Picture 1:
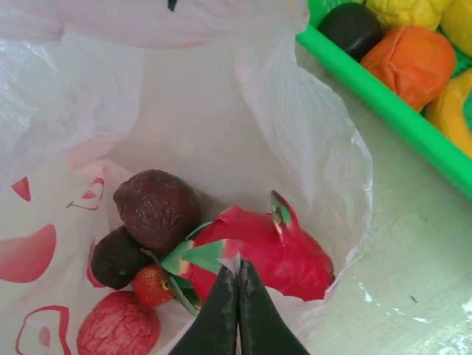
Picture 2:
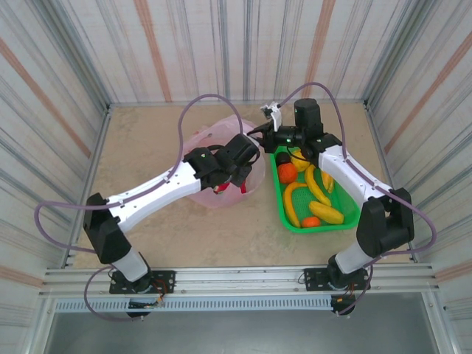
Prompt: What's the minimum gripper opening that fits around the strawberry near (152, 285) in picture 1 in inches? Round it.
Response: 1 inch

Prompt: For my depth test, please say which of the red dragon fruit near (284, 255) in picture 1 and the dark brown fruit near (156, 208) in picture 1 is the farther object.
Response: The dark brown fruit

